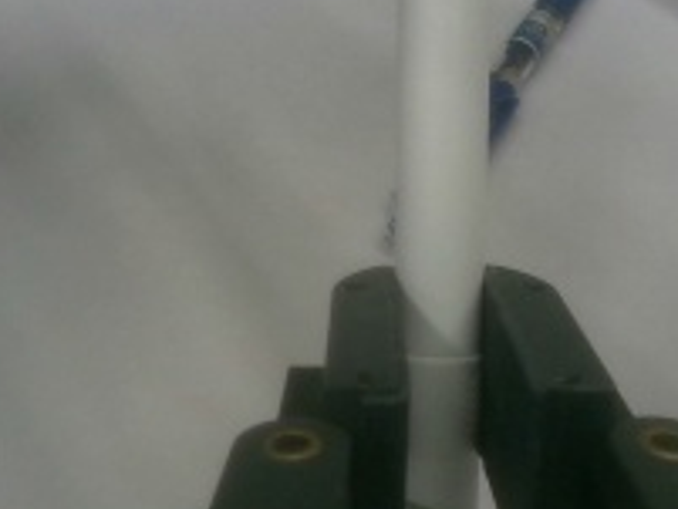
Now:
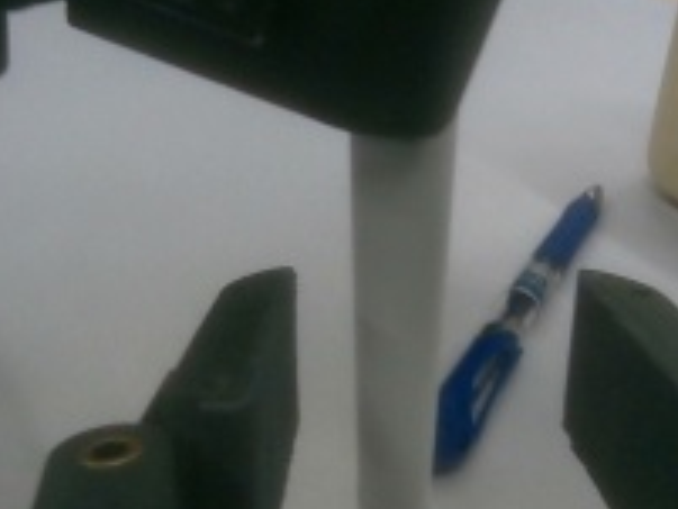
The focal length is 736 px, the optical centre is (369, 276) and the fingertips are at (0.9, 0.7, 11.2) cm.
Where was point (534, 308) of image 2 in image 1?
[533, 59]
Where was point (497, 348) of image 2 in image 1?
[493, 98]
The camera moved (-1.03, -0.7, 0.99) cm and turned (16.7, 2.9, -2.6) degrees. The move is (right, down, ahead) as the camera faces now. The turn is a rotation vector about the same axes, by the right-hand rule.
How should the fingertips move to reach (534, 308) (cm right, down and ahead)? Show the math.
In image 1: (533, 59)
Lens distortion: small
Without the rotation = (533, 59) rotated by (-16.7, -2.9, 2.6) degrees = (493, 287)
Shift in x = 493 − 534 = -41 px
Pixels from centre = 493 − 369 = 124 px
Depth = (focal length × move right − pixels from centre × move ahead) / shift = (736 × (-1.03) − 124 × 0.99) / (-41) = (-758.08 − 122.76) / (-41) = -880.84 / (-41) = 21.5 cm
Right of the camera = (x − centre x) × depth / focal length = (534 − 369) × 21.5 / 736 = 4.8 cm
Down from the camera = (y − centre y) × depth / focal length = (308 − 276) × 21.5 / 736 = 0.9 cm
From the fingertips = (right, down, depth) − fingertips = (4.8, 0.9, 21.5) − (0.9, 0.7, 11.2) = (3.9, 0.2, 10.3) cm
Would the fingertips close on that exact spot? no
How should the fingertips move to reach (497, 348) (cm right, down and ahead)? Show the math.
In image 1: (493, 98)
Lens distortion: small
Without the rotation = (493, 98) rotated by (-16.7, -2.9, 2.6) degrees = (455, 321)
Shift in x = 455 − 497 = -42 px
Pixels from centre = 455 − 369 = 86 px
Depth = (focal length × move right − pixels from centre × move ahead) / shift = (736 × (-1.03) − 86 × 0.99) / (-42) = (-758.08 − 85.14) / (-42) = -843.22 / (-42) = 20.1 cm
Right of the camera = (x − centre x) × depth / focal length = (497 − 369) × 20.1 / 736 = 3.5 cm
Down from the camera = (y − centre y) × depth / focal length = (348 − 276) × 20.1 / 736 = 2.0 cm
From the fingertips = (right, down, depth) − fingertips = (3.5, 2.0, 20.1) − (0.9, 0.7, 11.2) = (2.6, 1.3, 8.9) cm
Would the fingertips close on that exact spot? no
